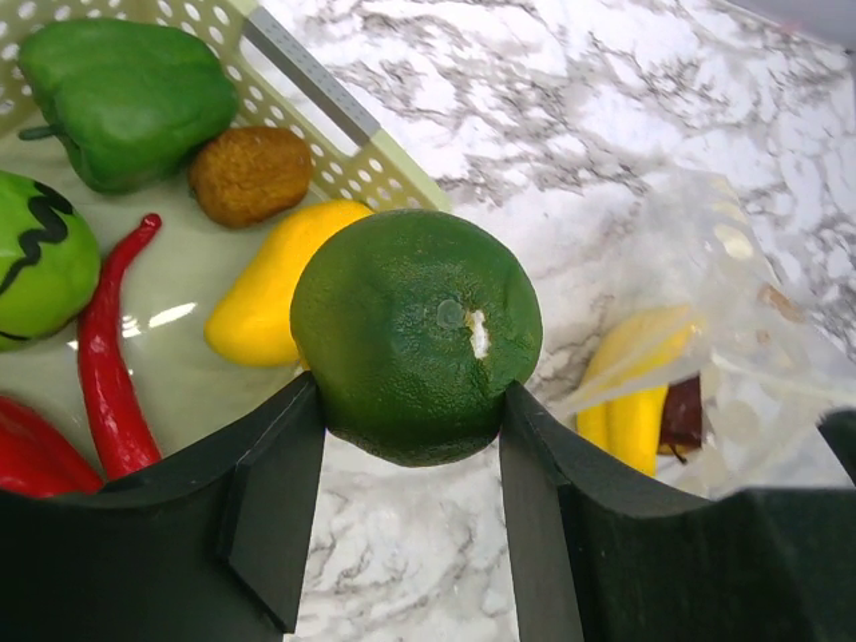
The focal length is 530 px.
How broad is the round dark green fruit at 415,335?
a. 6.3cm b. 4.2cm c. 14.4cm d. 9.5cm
a.
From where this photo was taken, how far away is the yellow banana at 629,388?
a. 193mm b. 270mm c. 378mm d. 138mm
c.
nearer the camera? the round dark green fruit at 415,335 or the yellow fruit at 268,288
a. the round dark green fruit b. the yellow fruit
a.
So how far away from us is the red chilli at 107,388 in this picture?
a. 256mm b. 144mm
a.
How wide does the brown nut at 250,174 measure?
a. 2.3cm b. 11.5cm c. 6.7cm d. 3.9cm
c.
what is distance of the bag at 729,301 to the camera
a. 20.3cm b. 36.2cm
b.
